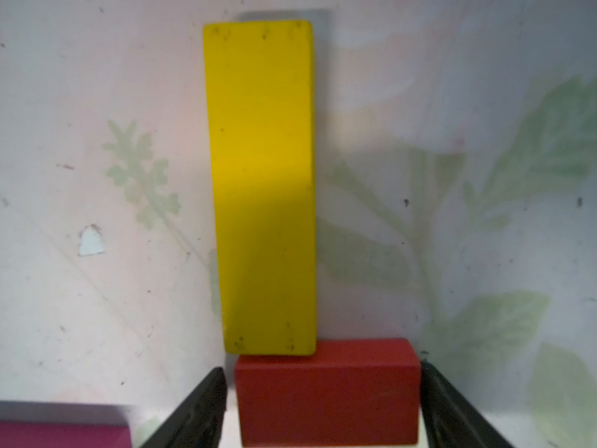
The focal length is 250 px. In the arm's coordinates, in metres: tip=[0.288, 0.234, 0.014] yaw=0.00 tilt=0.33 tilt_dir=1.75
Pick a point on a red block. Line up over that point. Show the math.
Red block: pixel (327, 391)
Spot straight below the gripper: (314, 373)
Gap right in the picture ~ 0.005 m
Gap up in the picture ~ 0.005 m, after correcting for the viewing angle (in raw pixels, the point is below the landing spot)
Picture right, in the arm's axes = (cos(yaw), sin(yaw)) = (cos(0.00), sin(0.00)) = (1.000, 0.000)
Picture up, in the arm's axes = (-sin(yaw), cos(yaw)) = (0.000, 1.000)
Move = gap right * picture right + gap up * picture up = 0.005 * (1.000, 0.000) + 0.005 * (0.000, 1.000) = (0.005, 0.005) m
Target = tip + move = (0.288, 0.234) + (0.005, 0.005) = (0.293, 0.239) m
Distance to move = sqrt(0.005**2 + 0.005**2) = 0.007 m
Lined up already (within 0.02 m)? 0.007 < 0.02, so yes
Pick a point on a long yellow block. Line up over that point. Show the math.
Long yellow block: pixel (262, 186)
Spot straight below the gripper: (314, 373)
Gap right in the picture ~ -0.015 m
Gap up in the picture ~ 0.064 m
Picture right, in the arm's axes = (cos(yaw), sin(yaw)) = (cos(0.00), sin(0.00)) = (1.000, 0.000)
Picture up, in the arm's axes = (-sin(yaw), cos(yaw)) = (0.000, 1.000)
Move = gap right * picture right + gap up * picture up = -0.015 * (1.000, 0.000) + 0.064 * (0.000, 1.000) = (-0.015, 0.064) m
Target = tip + move = (0.288, 0.234) + (-0.015, 0.064) = (0.273, 0.298) m
Distance to move = sqrt((-0.015)**2 + 0.064**2) = 0.066 m
Lined up already (within 0.02 m)? 0.066 >= 0.02, so no
